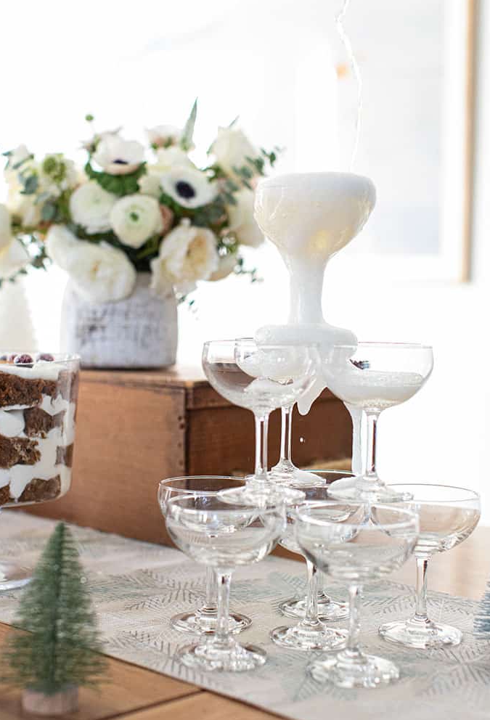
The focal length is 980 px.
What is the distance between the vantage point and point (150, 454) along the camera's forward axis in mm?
1336

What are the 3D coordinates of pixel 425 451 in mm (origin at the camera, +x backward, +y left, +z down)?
(-2591, -477, 242)

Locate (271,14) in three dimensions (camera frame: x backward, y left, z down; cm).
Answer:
(-289, -8, -103)

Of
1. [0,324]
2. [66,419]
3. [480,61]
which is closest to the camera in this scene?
[66,419]

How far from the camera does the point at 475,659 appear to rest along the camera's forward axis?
824 millimetres

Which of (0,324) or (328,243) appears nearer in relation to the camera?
(328,243)

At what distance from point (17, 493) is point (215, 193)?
60 centimetres

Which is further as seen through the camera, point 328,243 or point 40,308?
point 40,308

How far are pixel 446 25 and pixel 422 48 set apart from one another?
9 centimetres

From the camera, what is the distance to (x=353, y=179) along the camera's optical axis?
93 cm

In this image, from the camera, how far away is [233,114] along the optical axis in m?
3.11

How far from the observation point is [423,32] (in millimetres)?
2488

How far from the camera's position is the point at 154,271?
145 centimetres

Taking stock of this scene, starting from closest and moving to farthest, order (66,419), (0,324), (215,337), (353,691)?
(353,691), (66,419), (0,324), (215,337)

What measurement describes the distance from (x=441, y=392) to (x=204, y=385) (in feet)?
4.37

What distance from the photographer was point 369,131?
2.62 metres

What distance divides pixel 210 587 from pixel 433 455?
1.72m

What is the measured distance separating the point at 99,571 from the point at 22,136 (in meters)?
2.83

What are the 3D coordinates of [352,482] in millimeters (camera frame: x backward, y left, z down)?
(-880, -96, 110)

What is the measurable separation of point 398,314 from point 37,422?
170 centimetres

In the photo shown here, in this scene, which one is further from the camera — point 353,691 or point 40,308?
point 40,308

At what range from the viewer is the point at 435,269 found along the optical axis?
2494 millimetres

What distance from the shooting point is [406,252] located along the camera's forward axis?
2.57 m
